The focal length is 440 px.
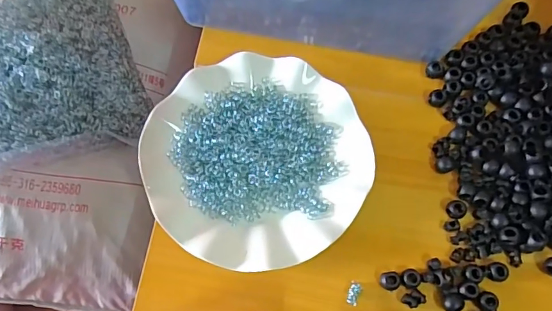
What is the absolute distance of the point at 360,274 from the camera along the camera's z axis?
0.36 meters

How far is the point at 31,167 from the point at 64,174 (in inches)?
1.26

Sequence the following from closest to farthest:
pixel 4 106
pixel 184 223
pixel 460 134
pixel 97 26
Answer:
pixel 184 223 < pixel 460 134 < pixel 4 106 < pixel 97 26

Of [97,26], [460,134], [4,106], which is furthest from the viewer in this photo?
[97,26]

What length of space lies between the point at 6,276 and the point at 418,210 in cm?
41.9

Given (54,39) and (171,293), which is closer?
(171,293)

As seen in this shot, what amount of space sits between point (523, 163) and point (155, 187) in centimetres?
30.3

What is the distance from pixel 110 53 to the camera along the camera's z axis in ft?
1.55

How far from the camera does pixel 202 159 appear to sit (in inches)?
14.60

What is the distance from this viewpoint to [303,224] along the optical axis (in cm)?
35.5

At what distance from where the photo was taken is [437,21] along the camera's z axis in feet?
1.26

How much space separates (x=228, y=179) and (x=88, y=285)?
0.768 feet

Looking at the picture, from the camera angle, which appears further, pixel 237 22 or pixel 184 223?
pixel 237 22

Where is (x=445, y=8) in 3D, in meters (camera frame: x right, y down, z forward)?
(0.136, -0.117, 0.374)

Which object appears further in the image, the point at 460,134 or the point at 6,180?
the point at 6,180

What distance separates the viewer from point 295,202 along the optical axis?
0.37 metres

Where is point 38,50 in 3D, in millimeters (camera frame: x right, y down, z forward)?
(-236, -103, 441)

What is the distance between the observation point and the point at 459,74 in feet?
1.34

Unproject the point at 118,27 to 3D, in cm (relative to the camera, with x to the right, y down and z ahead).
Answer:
(-17.8, -14.3, 50.8)

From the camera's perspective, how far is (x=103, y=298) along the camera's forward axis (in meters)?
0.48

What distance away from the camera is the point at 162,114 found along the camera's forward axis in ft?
1.24

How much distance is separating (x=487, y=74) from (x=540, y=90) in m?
0.05

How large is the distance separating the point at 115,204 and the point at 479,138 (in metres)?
0.36
